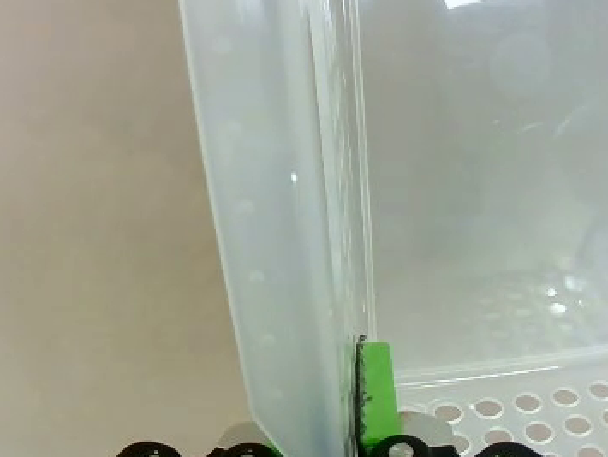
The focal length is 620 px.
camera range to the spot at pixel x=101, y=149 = 18.3 cm
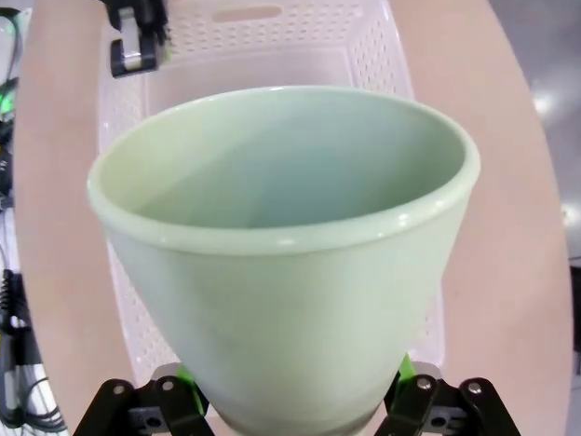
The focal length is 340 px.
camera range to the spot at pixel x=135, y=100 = 27.8 cm
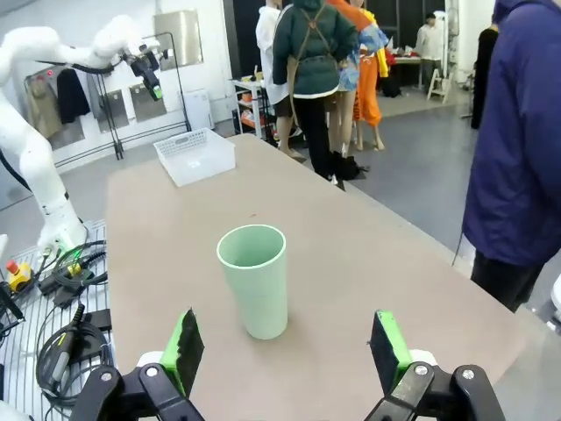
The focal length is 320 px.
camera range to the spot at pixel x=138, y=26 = 311.5 cm
